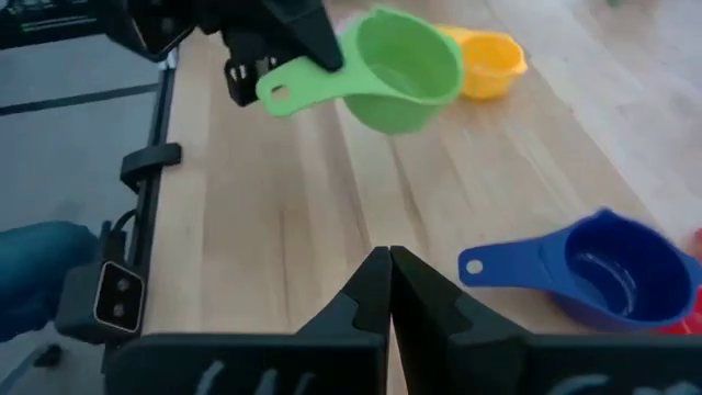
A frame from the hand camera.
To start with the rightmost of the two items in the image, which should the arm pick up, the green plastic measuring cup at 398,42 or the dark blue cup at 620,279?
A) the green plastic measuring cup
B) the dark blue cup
B) the dark blue cup
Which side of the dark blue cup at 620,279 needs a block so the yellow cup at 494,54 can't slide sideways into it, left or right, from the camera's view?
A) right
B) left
B) left
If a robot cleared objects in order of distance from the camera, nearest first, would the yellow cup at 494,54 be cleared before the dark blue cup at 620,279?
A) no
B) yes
A) no
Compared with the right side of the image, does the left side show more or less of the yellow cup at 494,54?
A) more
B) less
B) less
